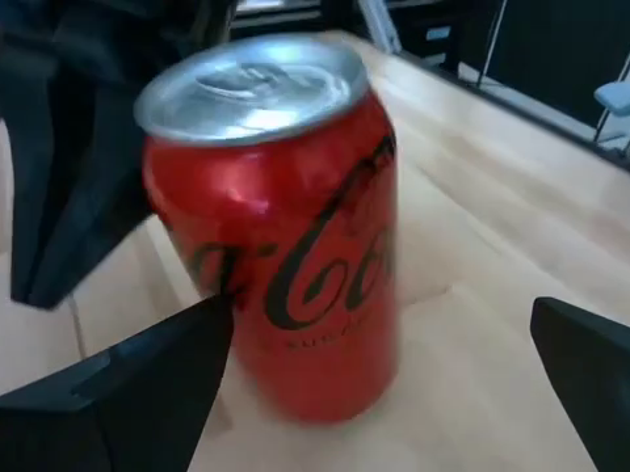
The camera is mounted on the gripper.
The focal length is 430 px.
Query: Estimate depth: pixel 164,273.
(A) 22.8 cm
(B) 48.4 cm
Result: A
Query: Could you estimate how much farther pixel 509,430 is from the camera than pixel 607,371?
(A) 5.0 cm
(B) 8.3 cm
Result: B
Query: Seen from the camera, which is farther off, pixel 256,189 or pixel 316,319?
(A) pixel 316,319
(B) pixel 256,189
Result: A
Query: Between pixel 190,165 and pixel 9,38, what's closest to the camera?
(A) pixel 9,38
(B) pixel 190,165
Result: B
